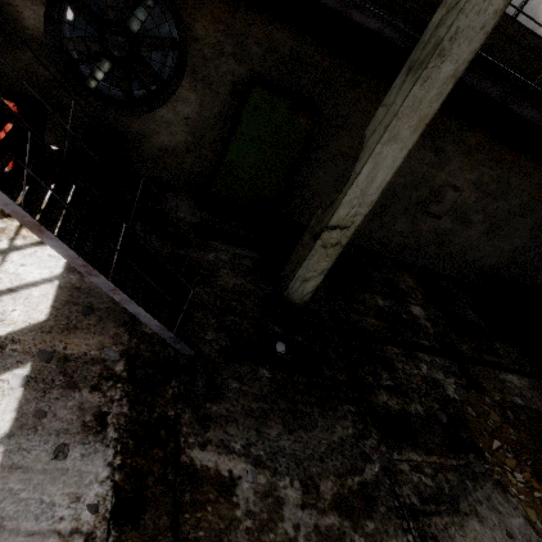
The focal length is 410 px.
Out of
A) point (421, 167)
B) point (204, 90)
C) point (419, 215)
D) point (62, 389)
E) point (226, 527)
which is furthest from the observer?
point (419, 215)

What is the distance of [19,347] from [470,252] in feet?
34.5

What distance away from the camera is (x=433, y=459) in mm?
5579

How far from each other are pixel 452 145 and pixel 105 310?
7.77 meters

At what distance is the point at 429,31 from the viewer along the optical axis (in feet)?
16.7

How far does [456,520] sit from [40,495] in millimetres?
4644

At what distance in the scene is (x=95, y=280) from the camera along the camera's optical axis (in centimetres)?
413

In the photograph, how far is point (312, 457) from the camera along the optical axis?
184 inches

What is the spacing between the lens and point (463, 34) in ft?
15.8

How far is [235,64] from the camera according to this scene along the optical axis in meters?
7.33

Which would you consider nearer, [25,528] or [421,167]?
[25,528]

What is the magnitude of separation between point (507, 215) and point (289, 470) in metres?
8.98

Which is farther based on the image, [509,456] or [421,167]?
[421,167]

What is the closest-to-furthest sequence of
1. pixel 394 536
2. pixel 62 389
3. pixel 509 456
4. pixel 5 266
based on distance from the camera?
1. pixel 62 389
2. pixel 394 536
3. pixel 5 266
4. pixel 509 456

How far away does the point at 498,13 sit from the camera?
15.6 ft

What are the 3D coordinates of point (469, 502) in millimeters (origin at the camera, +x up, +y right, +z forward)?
(-2992, 2533, 5246)

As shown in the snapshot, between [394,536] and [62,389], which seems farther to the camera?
[394,536]

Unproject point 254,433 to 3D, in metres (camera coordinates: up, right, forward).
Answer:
(-1.87, -0.19, 4.58)

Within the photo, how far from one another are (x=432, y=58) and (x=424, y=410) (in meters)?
4.78

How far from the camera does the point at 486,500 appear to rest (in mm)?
5420

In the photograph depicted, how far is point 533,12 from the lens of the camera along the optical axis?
7876 centimetres

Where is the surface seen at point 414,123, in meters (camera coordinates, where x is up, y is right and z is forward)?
(1.80, 1.76, 5.35)

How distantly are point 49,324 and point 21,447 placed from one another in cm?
149
